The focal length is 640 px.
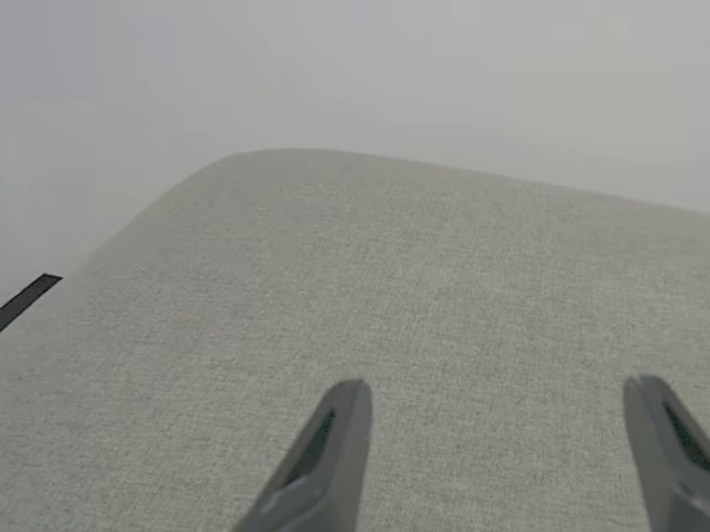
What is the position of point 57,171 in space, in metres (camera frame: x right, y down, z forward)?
(-0.306, -0.098, 0.752)

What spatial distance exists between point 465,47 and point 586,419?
0.394 meters

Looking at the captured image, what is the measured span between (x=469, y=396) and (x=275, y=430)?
8.2 cm

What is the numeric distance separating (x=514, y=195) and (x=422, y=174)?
0.078 metres

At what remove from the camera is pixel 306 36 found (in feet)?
1.948

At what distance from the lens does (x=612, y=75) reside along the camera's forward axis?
532mm

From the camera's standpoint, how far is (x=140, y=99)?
0.676m

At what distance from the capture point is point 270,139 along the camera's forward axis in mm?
657

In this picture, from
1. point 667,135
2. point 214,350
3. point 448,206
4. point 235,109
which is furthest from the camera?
point 235,109

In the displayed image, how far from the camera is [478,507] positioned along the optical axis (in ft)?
0.761

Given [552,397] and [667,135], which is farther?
[667,135]

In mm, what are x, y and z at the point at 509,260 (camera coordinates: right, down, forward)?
(91, -4, 370)

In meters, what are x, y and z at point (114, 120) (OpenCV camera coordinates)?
(-0.231, -0.143, 0.696)

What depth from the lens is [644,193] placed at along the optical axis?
1.883ft

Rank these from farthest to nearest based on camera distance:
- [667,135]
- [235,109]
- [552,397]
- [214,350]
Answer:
1. [235,109]
2. [667,135]
3. [214,350]
4. [552,397]

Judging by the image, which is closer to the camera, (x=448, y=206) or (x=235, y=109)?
(x=448, y=206)

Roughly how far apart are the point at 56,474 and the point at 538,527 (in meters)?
0.186

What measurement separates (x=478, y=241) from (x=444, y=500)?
0.631 ft

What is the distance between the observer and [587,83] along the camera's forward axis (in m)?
0.541

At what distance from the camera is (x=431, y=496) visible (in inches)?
9.37

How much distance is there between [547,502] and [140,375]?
19.1 centimetres

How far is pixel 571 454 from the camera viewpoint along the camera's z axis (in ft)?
0.804
